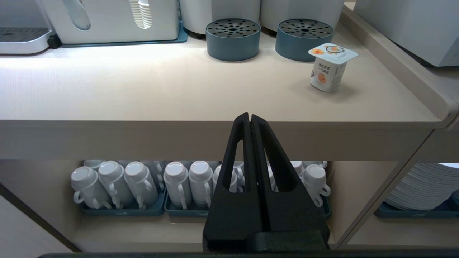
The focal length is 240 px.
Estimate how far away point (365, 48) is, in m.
0.549
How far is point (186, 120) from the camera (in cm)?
35.5
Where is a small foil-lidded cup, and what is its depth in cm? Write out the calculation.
Pixel: (334, 56)
Edge pixels: (313, 85), (337, 46)
Apparent span = sqrt((337 - 313)^2 + (85 - 46)^2) = 46 px
Actual span ≈ 7.7 cm
Distance from the camera = focal length * actual span / apparent span = 240 * 7.7 / 46 = 40.2 cm
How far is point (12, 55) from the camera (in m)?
0.531
